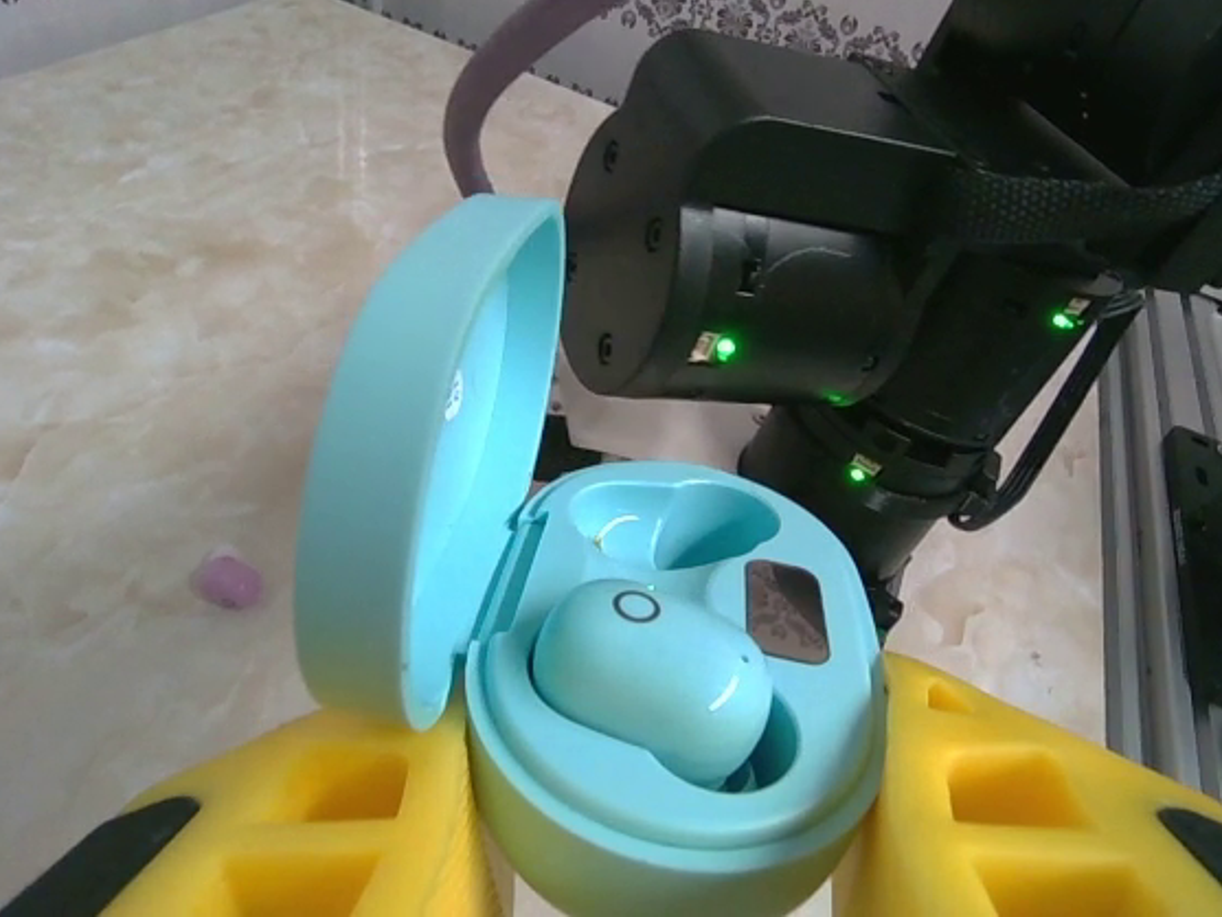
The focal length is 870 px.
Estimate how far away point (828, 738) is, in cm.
7.3
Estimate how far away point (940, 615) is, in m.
0.39
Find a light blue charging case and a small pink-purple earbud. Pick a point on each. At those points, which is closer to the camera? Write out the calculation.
Light blue charging case: pixel (665, 801), depth: about 6.6 cm
Small pink-purple earbud: pixel (227, 575), depth: about 31.0 cm
Depths: 6.6 < 31.0
Closer to the camera: light blue charging case
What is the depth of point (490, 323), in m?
0.10
